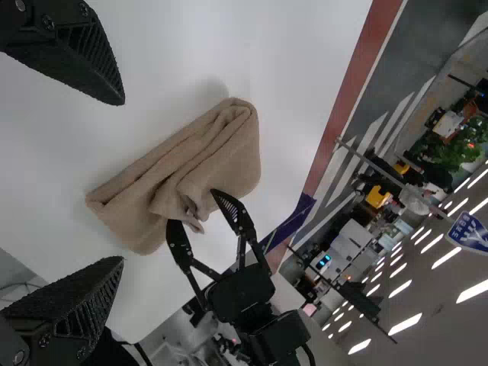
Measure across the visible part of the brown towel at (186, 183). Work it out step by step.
Physical size ≈ 22.8 cm
Edges: (115, 233), (258, 134)
Size in the image = √((258 − 115)² + (233 − 134)²) = 174 px
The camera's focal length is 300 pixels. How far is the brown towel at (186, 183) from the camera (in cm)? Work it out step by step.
Depth = focal length × physical size ÷ size in the image = 300 × 22.8 ÷ 174 = 39.3 cm
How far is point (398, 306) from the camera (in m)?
6.582
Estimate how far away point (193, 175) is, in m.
0.383
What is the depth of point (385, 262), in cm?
945.0
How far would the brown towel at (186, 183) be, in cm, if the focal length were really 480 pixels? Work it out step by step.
Depth = focal length × physical size ÷ size in the image = 480 × 22.8 ÷ 174 = 62.9 cm
